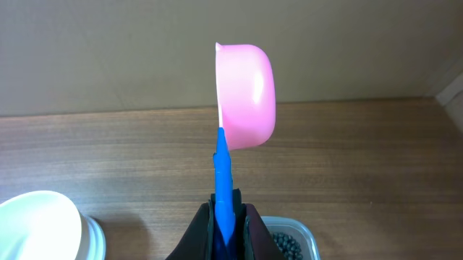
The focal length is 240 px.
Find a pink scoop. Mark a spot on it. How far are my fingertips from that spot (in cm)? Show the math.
Where the fingertips would meet: at (228, 215), depth ≈ 9.5 cm
Pink scoop: at (243, 68), depth ≈ 12.4 cm
Forward = object depth - fingertip depth = 12.4 - 9.5 = 2.9 cm
Right of the fingertips ≈ 0.8 cm
Down from the fingertips ≈ -6.7 cm
Straight-line distance = √(forward² + right² + down²) = √(2.9² + 0.8² + (-6.7)²) = 7.3 cm
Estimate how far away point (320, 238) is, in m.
0.401
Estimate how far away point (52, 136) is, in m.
0.538
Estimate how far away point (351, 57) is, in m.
0.479
